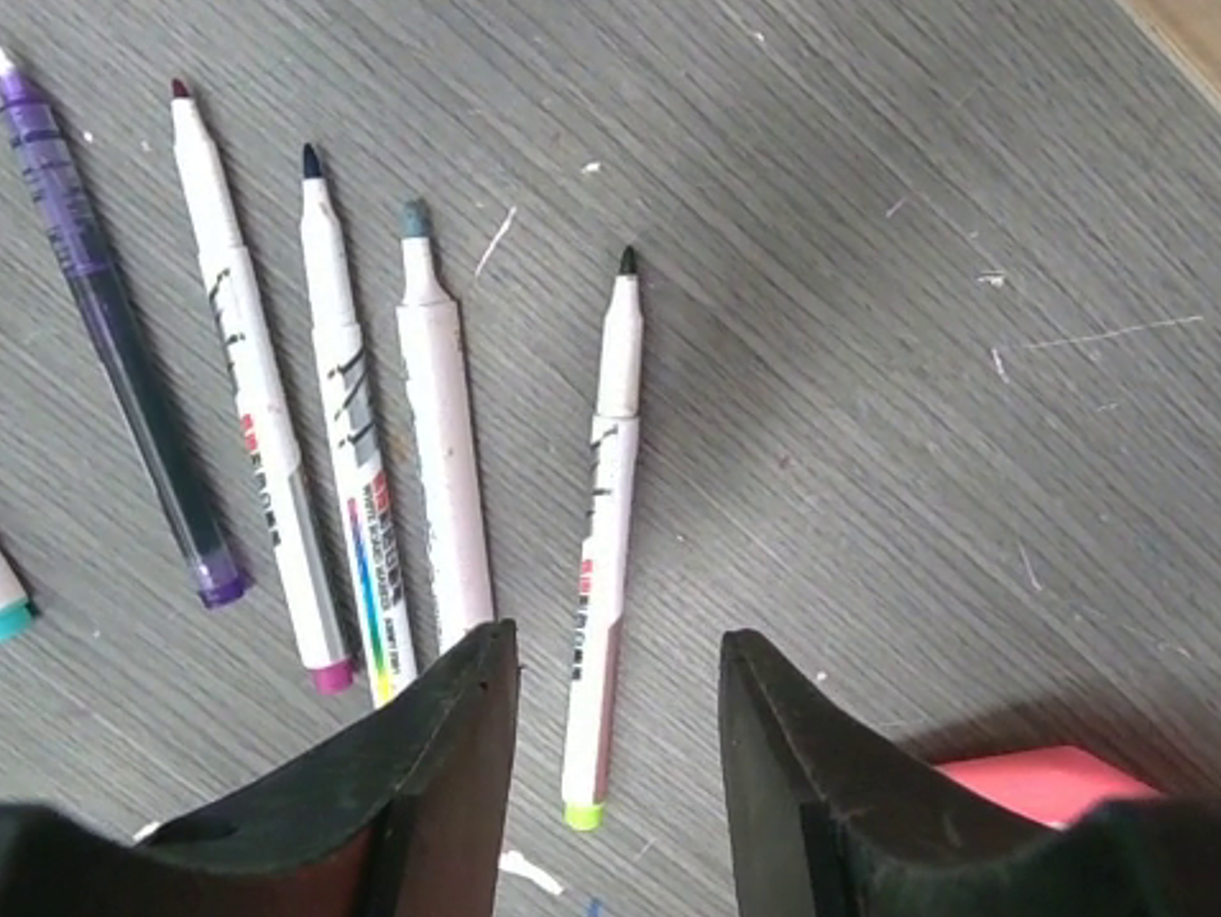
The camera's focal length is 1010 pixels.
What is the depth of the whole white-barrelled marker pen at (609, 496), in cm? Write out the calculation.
Real size ~ 13.3 cm
Endpoints: (581, 829), (630, 249)
Size in pixels = sqrt((630 - 581)**2 + (829 - 249)**2) = 582 px
Distance = focal length * real size / size in pixels = 1010 * 13.3 / 582 = 23.1 cm
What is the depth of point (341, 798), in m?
0.083
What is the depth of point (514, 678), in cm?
14.9
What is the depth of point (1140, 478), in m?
0.222
